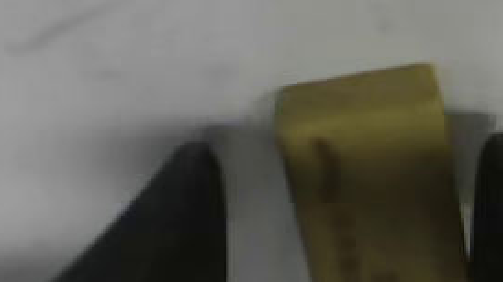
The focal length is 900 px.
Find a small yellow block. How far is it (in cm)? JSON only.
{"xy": [362, 138], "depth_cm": 10.9}
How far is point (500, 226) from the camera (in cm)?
10.4
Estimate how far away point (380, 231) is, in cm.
11.4
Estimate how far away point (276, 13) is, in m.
0.113
